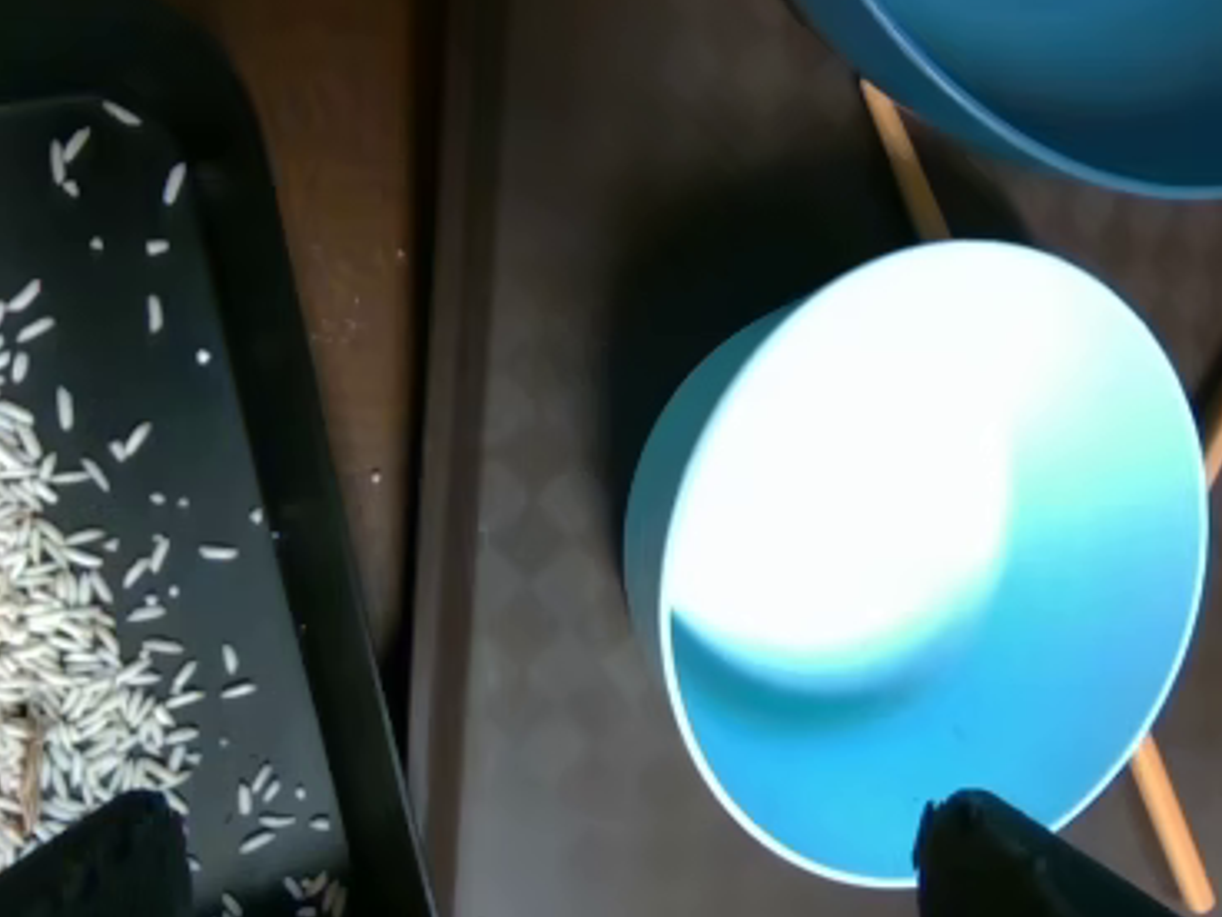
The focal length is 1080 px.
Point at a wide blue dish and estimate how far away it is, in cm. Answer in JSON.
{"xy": [1163, 28], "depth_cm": 24.2}
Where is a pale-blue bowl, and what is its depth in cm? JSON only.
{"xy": [914, 529], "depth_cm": 23.8}
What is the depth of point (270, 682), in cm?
20.4
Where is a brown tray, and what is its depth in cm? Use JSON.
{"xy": [662, 167], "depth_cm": 21.6}
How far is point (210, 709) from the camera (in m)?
0.20
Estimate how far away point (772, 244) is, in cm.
22.6
